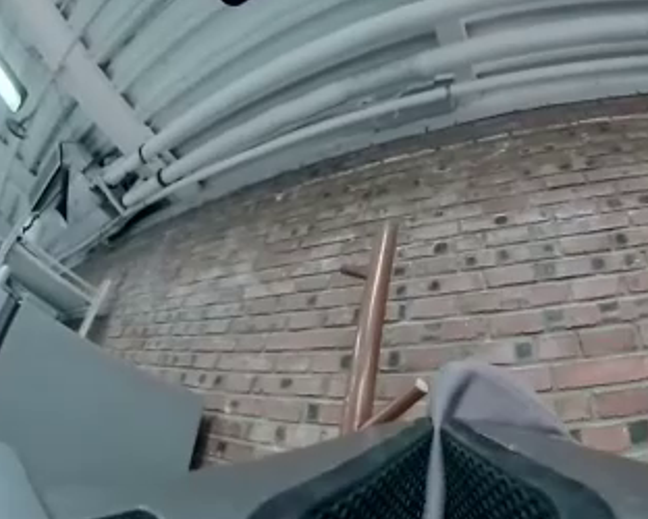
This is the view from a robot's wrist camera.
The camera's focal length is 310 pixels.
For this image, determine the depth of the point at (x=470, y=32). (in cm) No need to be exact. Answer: About 104 centimetres.
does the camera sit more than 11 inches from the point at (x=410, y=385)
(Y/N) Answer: Y.
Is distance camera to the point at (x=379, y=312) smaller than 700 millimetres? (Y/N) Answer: Y.
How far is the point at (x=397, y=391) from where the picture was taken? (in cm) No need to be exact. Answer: About 60 centimetres.
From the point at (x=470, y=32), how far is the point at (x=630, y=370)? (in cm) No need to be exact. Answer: About 136 centimetres.
